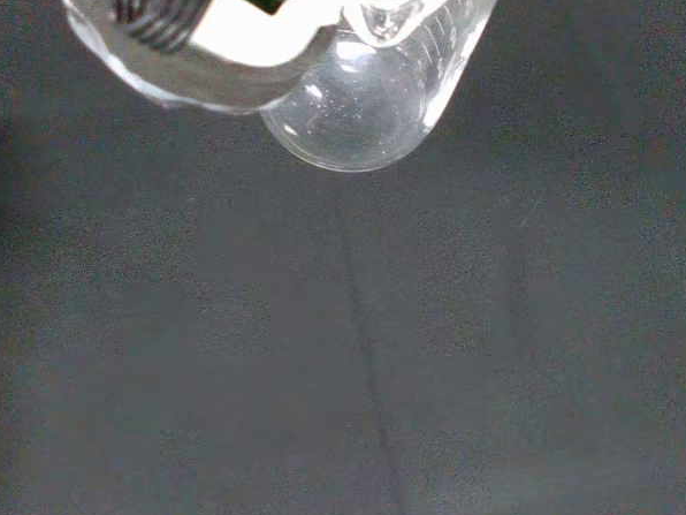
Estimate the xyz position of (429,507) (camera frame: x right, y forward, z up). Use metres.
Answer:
(0.045, 0.362, -0.129)

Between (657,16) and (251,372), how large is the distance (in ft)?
1.25

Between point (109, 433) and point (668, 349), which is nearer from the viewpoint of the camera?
point (109, 433)

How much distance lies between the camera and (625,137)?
46.0cm

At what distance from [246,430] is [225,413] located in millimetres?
15

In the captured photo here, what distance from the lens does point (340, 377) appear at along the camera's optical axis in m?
0.38

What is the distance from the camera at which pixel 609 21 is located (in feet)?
1.64

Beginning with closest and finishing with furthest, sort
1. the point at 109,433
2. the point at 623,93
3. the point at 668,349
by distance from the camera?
the point at 109,433
the point at 668,349
the point at 623,93

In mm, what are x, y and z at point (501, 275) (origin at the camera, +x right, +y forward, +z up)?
(93, 414, -11)

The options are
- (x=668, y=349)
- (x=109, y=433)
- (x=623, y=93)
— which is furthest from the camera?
(x=623, y=93)

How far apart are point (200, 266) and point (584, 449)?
0.23 m

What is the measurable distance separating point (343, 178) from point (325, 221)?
31mm

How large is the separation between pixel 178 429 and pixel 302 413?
0.208 ft

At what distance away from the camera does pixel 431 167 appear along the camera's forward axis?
436mm

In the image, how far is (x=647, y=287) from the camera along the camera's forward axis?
0.42 meters

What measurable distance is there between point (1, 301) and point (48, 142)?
98 millimetres

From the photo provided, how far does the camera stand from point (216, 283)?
393 mm

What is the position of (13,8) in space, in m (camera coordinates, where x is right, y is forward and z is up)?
(-0.205, 0.444, 0.155)

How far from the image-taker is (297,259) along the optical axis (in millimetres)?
403

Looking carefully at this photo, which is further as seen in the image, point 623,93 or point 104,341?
point 623,93

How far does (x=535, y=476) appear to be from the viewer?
0.37 m

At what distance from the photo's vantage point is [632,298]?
416 mm

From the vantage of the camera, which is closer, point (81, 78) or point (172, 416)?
point (172, 416)
